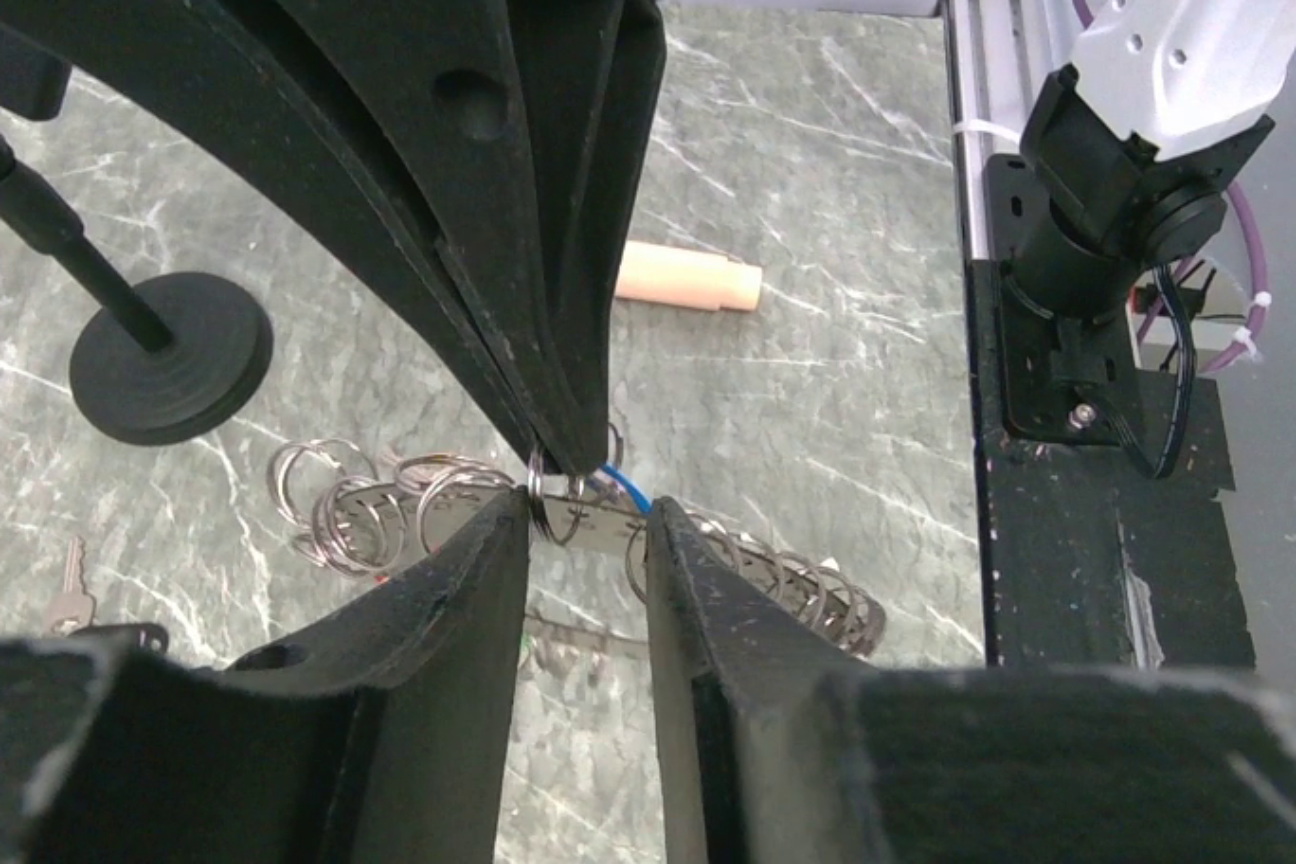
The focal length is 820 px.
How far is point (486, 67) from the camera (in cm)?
8.3
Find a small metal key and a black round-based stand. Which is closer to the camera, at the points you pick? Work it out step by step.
Small metal key: at (69, 612), depth ≈ 40.0 cm
Black round-based stand: at (158, 395), depth ≈ 44.2 cm
Comparison: 40.0 < 44.2
Answer: small metal key
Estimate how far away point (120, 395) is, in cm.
44.3
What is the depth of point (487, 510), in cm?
13.1
